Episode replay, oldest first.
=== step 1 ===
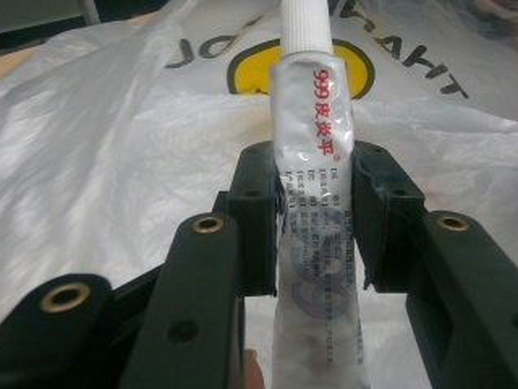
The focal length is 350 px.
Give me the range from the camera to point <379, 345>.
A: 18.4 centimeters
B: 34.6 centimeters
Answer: A: 18.4 centimeters
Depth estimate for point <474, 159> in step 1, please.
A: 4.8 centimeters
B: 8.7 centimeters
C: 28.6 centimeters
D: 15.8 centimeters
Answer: C: 28.6 centimeters
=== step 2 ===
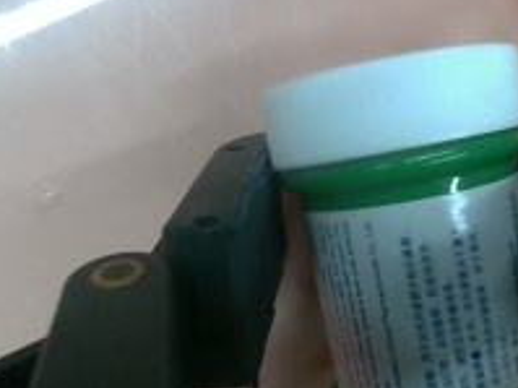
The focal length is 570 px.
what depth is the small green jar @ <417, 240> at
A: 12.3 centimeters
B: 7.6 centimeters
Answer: B: 7.6 centimeters
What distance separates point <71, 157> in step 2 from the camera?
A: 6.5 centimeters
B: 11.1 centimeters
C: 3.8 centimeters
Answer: B: 11.1 centimeters
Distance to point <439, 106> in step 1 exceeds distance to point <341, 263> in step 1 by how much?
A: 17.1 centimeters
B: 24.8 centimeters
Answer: B: 24.8 centimeters
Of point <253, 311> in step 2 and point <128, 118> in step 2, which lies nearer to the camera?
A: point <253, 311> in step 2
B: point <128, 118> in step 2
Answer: A: point <253, 311> in step 2
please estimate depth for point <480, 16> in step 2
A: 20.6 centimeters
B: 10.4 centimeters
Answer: B: 10.4 centimeters
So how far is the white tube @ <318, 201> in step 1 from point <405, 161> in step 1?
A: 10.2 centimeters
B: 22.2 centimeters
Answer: B: 22.2 centimeters
